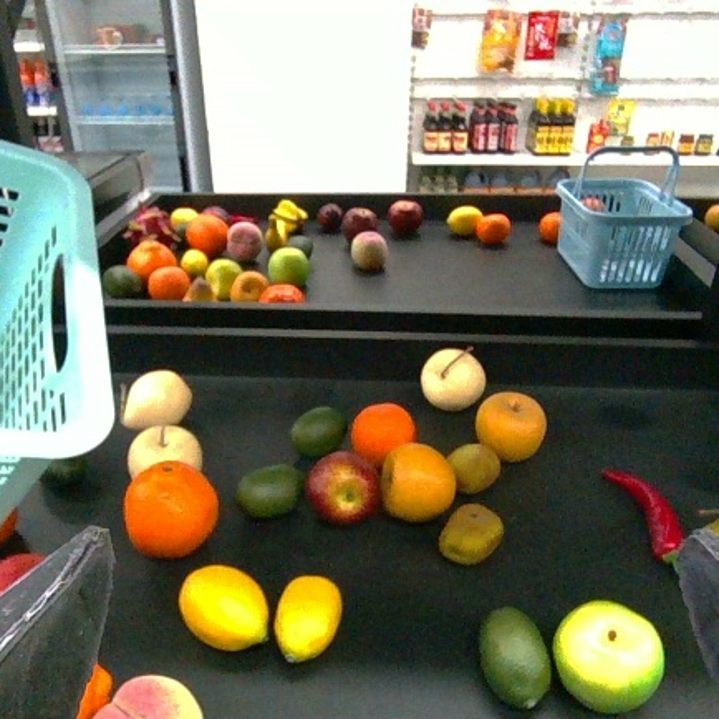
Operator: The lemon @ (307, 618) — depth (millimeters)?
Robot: 577 mm
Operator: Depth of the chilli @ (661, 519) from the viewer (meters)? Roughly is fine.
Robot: 0.72 m
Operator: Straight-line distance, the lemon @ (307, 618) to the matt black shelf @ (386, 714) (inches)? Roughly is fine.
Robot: 4 in
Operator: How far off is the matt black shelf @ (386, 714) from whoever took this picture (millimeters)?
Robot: 544 mm
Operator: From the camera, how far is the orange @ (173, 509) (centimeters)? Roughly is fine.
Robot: 66 cm
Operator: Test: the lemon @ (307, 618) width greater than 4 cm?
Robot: Yes
